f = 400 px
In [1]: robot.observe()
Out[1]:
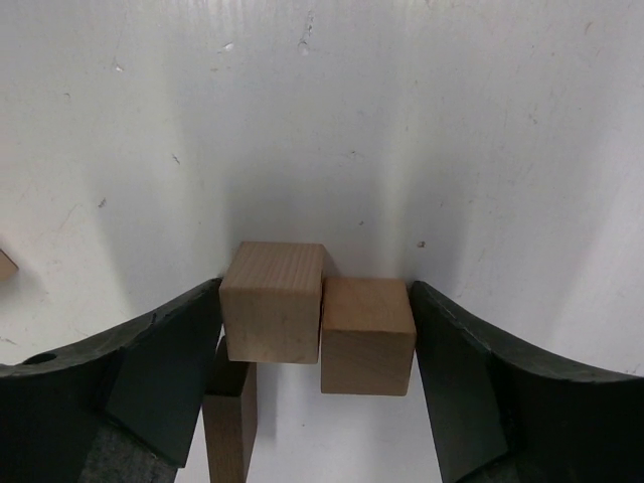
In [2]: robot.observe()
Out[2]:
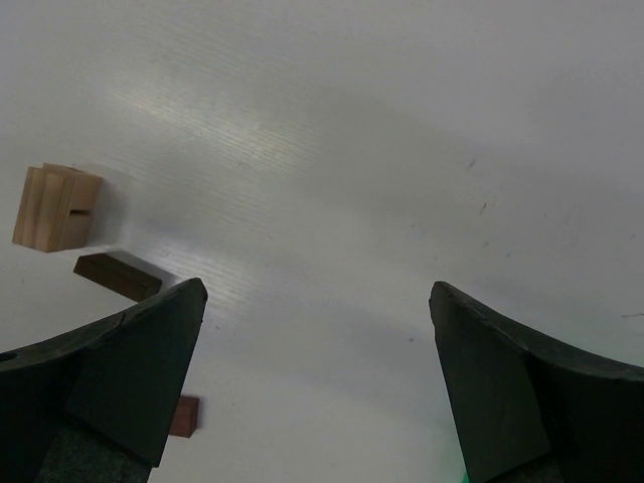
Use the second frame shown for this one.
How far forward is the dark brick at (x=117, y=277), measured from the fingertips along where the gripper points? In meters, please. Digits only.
0.092
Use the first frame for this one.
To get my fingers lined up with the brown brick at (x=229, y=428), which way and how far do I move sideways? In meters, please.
left: 0.032
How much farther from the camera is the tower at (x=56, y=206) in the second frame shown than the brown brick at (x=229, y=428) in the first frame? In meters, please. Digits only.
0.143
